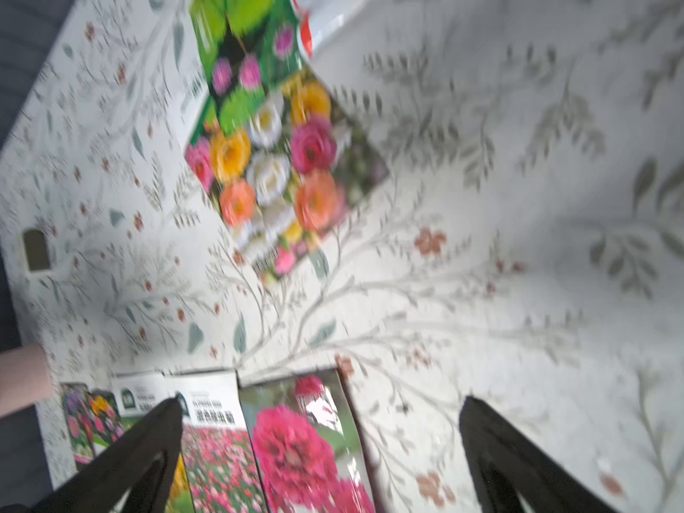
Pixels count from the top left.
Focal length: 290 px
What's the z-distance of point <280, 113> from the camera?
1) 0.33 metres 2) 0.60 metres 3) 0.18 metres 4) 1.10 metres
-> 3) 0.18 metres
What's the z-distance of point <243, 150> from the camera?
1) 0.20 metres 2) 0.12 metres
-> 1) 0.20 metres
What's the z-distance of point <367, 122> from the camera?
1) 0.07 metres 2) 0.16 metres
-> 2) 0.16 metres
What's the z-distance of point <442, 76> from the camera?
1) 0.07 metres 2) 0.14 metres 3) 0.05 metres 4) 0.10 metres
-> 2) 0.14 metres
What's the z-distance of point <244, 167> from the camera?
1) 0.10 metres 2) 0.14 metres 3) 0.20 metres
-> 3) 0.20 metres
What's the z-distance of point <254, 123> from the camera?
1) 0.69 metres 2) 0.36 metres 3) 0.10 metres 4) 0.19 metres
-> 4) 0.19 metres
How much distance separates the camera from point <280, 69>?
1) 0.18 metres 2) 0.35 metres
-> 1) 0.18 metres
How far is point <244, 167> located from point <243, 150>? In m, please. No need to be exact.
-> 0.01 metres
